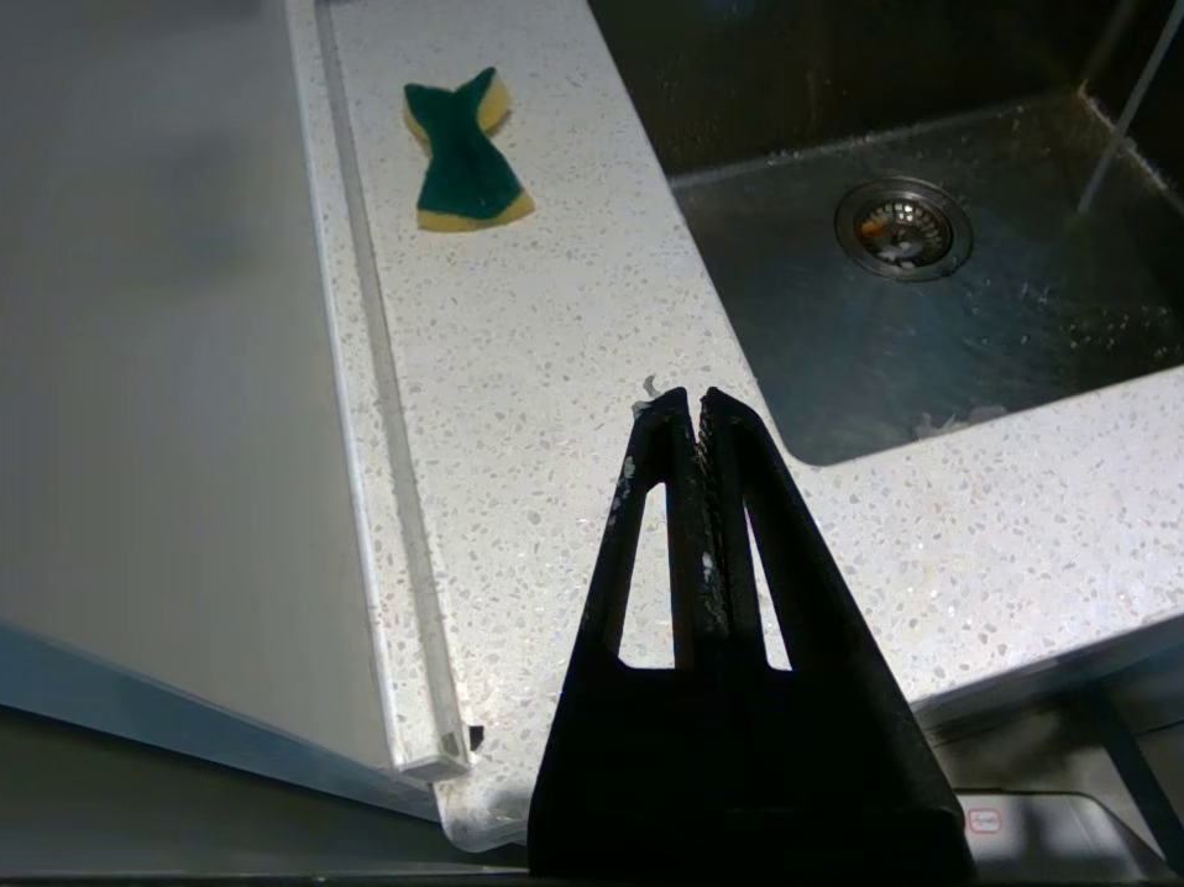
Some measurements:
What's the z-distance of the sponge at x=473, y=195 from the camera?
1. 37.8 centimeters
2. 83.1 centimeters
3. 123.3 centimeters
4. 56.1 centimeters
1.
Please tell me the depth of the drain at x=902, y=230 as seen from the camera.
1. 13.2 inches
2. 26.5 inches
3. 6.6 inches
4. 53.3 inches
2.
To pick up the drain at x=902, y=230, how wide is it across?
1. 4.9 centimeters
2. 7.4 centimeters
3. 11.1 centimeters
3.
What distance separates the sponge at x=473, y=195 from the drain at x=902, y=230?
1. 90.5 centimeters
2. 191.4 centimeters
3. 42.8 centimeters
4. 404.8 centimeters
3.
